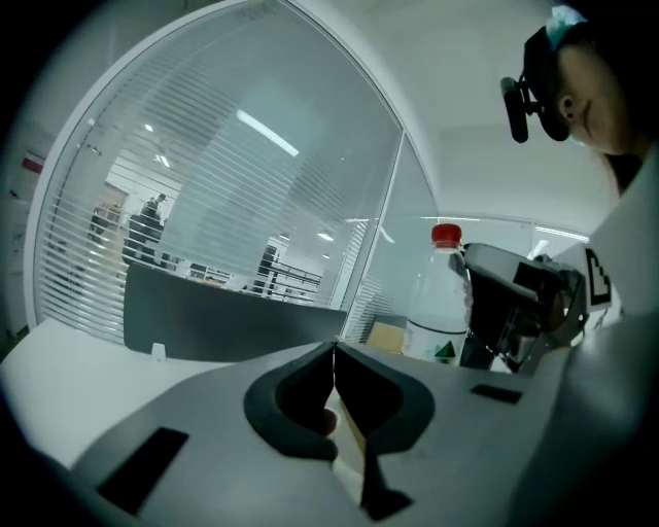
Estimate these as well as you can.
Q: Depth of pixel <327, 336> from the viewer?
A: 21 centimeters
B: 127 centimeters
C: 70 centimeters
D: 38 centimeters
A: C
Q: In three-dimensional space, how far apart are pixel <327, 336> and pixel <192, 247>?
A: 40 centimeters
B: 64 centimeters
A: B
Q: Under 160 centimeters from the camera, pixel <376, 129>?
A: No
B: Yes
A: B
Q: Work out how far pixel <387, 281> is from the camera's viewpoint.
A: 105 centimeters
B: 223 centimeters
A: A
